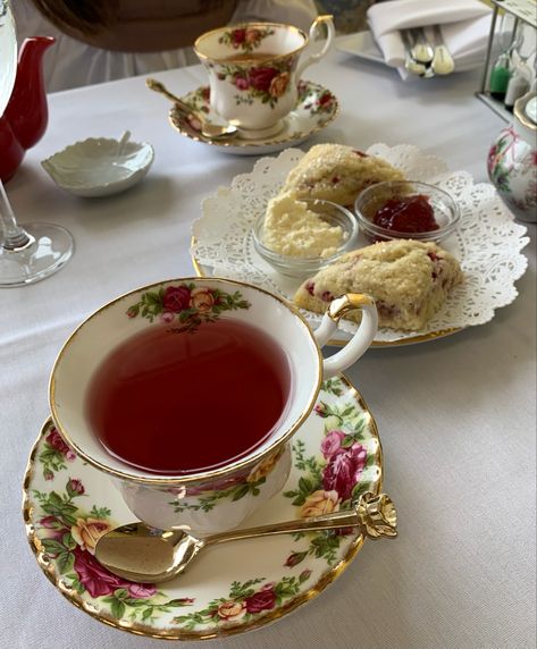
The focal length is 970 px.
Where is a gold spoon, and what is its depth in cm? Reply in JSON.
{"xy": [184, 547], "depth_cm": 37.4}
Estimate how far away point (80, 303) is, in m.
0.532
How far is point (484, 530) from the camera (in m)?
0.396
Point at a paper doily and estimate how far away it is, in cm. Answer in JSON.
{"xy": [468, 244], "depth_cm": 54.2}
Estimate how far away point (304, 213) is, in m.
0.544
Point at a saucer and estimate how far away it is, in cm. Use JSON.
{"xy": [225, 566], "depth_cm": 37.3}
